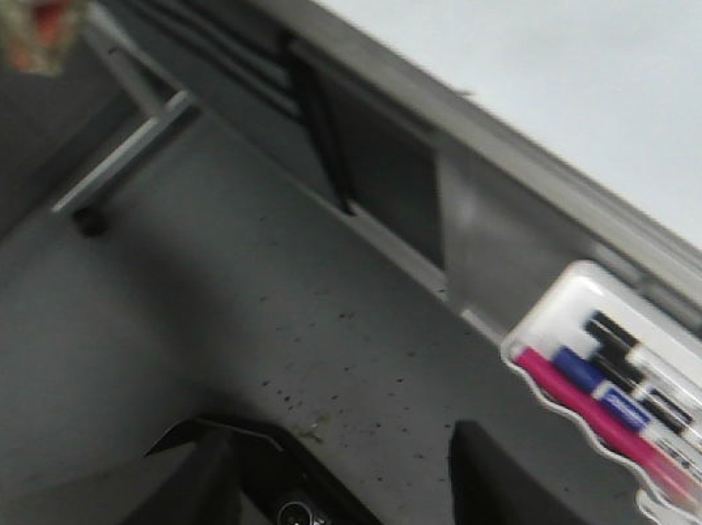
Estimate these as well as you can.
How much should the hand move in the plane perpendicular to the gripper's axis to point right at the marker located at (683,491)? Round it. 19 centimeters right and 16 centimeters down, roughly.
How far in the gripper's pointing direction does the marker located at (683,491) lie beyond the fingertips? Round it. Around 20 centimeters to go.
